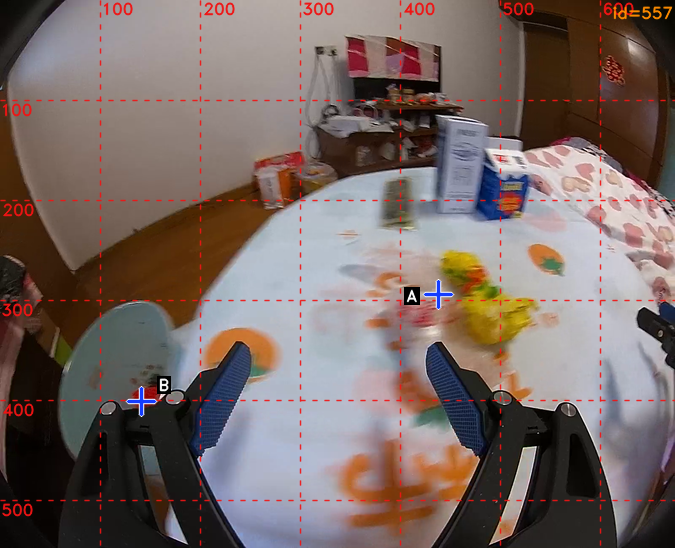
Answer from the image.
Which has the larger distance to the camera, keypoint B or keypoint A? Keypoint B.
